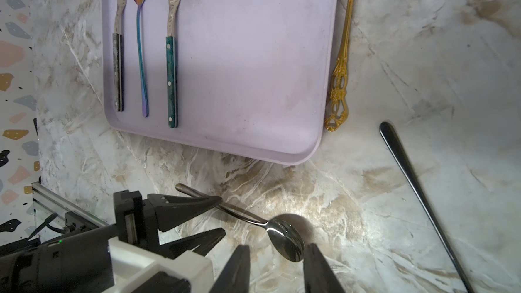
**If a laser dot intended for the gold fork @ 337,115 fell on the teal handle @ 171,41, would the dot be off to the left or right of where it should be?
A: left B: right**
A: left

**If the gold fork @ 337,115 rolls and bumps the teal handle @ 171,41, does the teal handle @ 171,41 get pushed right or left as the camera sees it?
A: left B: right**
A: left

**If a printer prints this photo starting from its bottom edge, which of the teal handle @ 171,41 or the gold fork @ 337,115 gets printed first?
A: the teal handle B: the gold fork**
B: the gold fork

